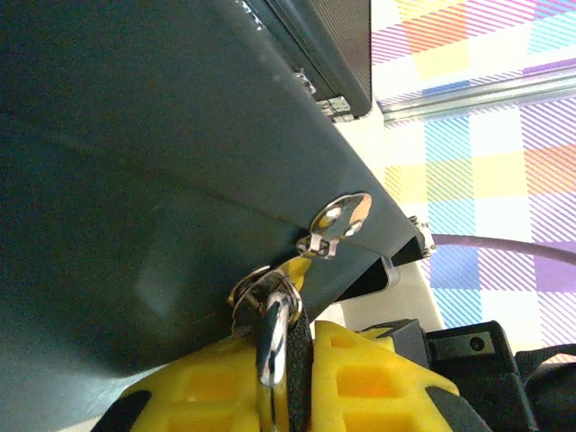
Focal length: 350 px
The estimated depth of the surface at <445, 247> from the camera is 70.0 centimetres.
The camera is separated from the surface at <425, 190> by 74.0 centimetres.
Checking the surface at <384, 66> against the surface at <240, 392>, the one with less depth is the surface at <240, 392>.
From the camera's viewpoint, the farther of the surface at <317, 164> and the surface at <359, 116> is the surface at <359, 116>.
